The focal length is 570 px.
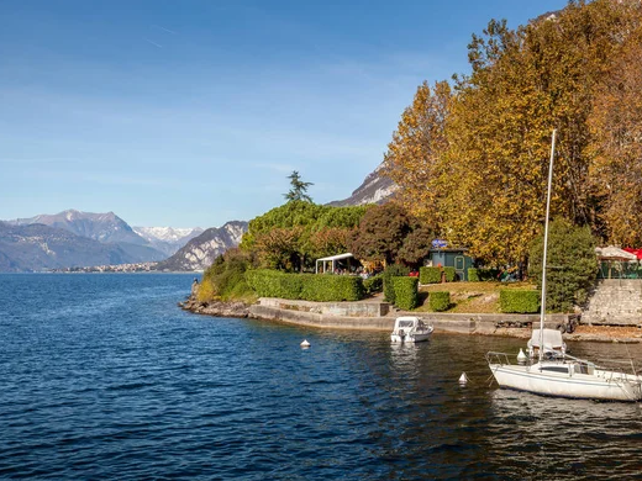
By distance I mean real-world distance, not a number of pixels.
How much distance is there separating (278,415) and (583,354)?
25.3 metres

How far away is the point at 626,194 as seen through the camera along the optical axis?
2090 inches

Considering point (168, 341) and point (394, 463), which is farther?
point (168, 341)

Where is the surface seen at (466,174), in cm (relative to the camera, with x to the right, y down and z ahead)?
(1591, -723, 6253)

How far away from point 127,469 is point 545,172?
156 feet

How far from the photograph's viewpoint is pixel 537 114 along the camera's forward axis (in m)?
55.7

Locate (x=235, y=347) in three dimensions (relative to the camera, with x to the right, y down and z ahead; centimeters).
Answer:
(-748, 934, 5033)

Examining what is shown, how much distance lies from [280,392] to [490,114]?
38569 mm

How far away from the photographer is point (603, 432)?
25.0m

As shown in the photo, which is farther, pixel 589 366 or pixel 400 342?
pixel 400 342

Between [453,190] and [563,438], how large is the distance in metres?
43.4

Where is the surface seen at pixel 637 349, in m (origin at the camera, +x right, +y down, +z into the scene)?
(24.92, 8.60, 44.55)

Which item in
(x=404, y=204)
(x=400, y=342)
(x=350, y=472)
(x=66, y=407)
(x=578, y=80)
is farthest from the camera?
(x=404, y=204)

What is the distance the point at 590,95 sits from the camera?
57643mm

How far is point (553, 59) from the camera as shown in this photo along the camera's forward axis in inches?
2229

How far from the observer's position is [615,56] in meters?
61.1

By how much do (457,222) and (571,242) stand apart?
38.3 ft

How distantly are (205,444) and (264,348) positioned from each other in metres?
25.0

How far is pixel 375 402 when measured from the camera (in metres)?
30.3

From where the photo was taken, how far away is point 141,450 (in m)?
23.4

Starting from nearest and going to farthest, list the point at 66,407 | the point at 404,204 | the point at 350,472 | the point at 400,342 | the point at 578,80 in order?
the point at 350,472 → the point at 66,407 → the point at 400,342 → the point at 578,80 → the point at 404,204

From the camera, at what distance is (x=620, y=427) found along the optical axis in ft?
84.3
